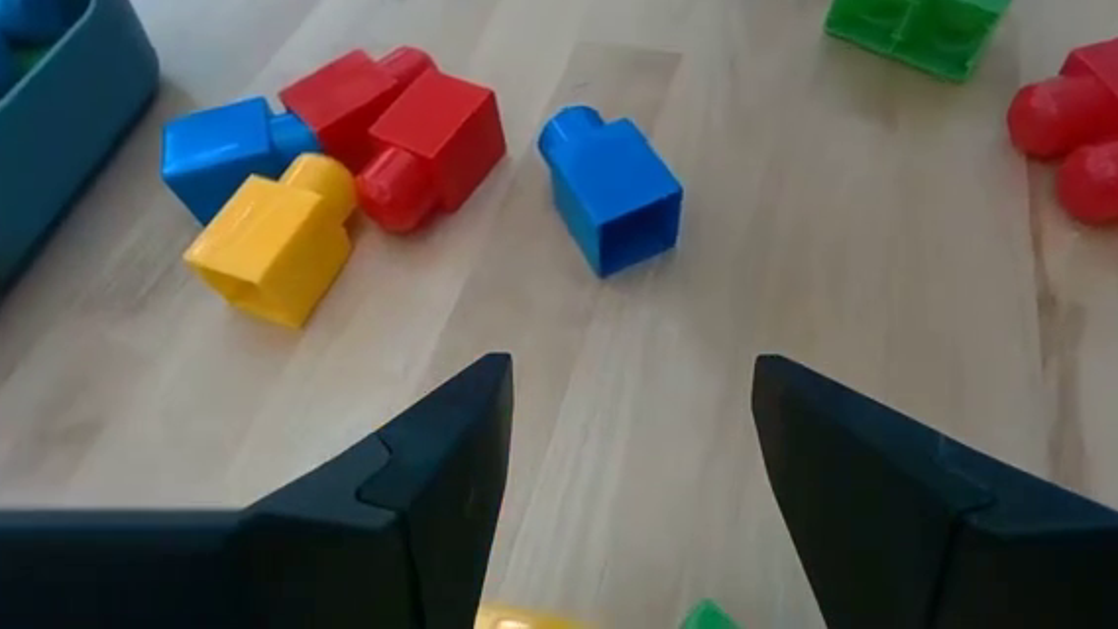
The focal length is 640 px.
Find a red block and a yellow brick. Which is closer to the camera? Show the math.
Red block: pixel (439, 138), depth ≈ 22.2 cm
Yellow brick: pixel (268, 254), depth ≈ 19.9 cm
Depths: 19.9 < 22.2
Answer: yellow brick
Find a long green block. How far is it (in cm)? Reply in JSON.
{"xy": [918, 12], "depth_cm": 25.7}
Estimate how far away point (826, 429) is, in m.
0.081
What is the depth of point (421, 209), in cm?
22.7
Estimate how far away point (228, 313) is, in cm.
22.6
